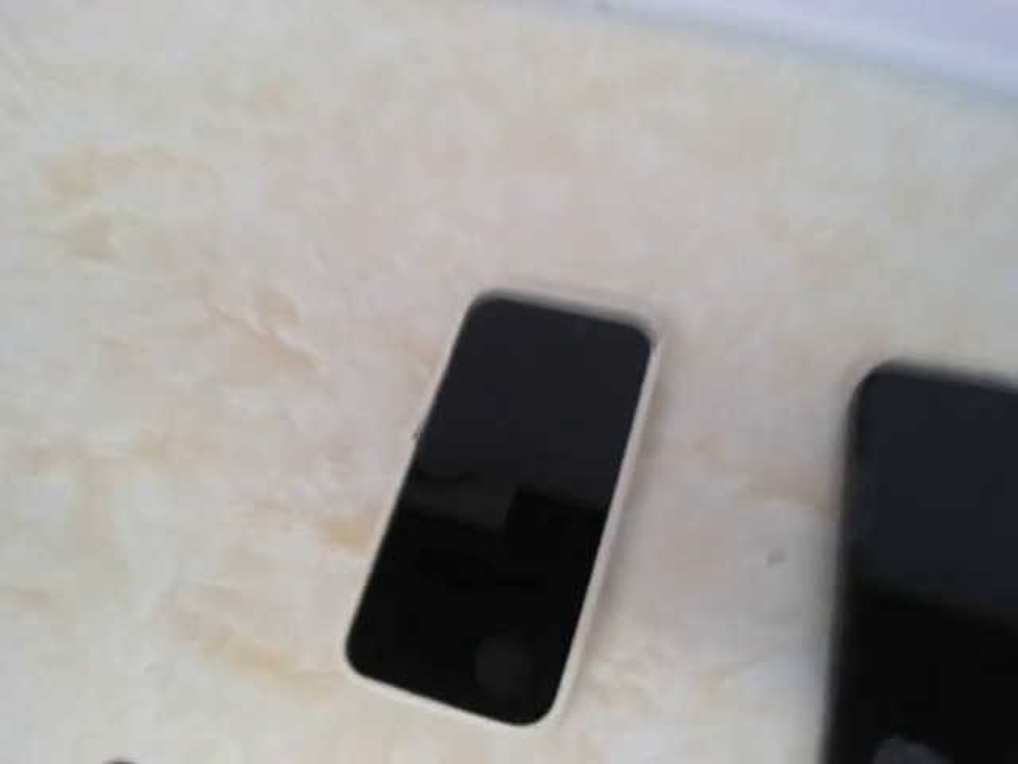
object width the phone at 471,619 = 3 inches
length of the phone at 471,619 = 6 inches
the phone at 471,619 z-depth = 10 inches
